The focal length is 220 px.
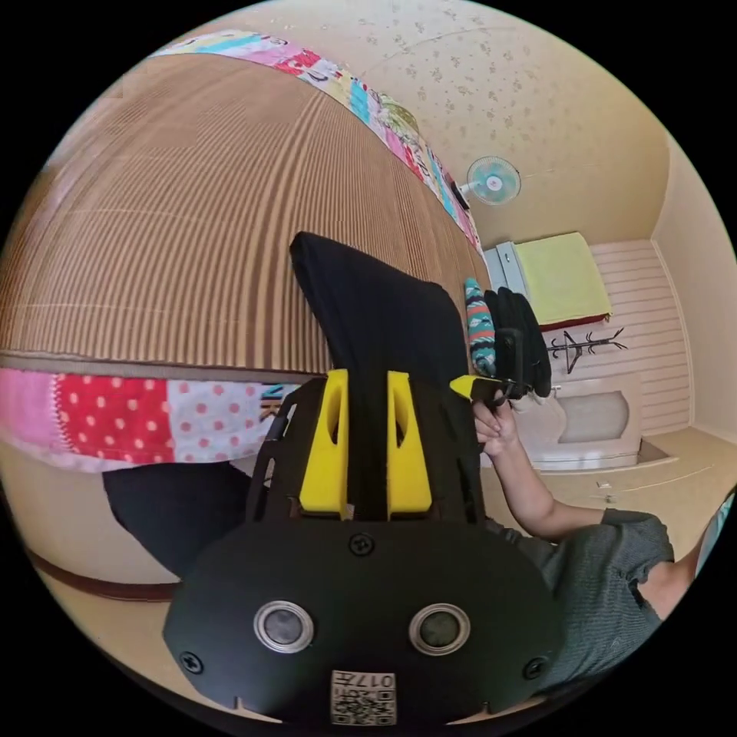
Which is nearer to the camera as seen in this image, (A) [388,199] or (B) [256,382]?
(B) [256,382]

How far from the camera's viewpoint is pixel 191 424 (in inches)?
7.04

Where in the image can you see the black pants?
[384, 315]

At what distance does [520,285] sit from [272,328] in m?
2.83

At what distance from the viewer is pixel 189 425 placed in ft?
0.58

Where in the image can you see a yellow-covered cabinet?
(560, 280)

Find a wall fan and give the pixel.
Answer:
[493,180]

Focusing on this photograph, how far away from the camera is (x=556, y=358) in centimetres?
221.7

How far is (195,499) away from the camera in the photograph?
0.560 ft

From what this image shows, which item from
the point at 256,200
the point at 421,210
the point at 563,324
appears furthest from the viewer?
the point at 563,324

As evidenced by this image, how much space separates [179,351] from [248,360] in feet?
0.26

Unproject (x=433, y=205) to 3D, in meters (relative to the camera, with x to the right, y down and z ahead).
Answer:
(0.281, -0.810, 0.808)

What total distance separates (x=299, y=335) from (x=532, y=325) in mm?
927

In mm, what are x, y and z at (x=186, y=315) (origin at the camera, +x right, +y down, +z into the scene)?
(-194, -64, 169)

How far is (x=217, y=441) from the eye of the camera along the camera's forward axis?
0.669ft

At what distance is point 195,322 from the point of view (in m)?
0.18

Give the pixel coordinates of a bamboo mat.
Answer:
(169, 230)

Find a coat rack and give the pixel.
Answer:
(583, 345)

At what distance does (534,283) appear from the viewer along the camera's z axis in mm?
2058

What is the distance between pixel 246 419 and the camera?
227 mm

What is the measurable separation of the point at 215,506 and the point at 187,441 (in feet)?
0.27
